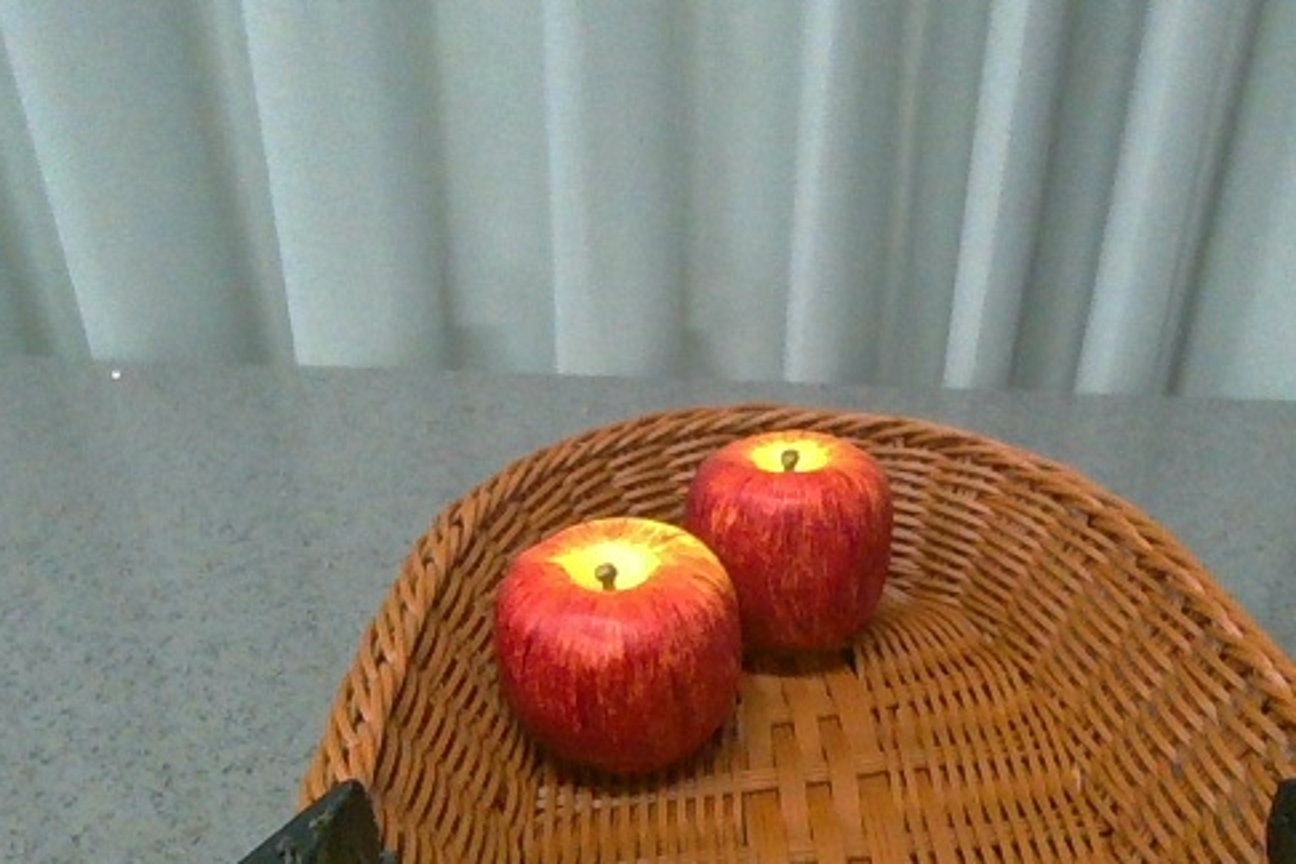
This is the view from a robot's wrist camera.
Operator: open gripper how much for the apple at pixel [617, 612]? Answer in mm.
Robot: 67 millimeters
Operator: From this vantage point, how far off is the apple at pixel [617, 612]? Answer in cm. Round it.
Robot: 28 centimeters
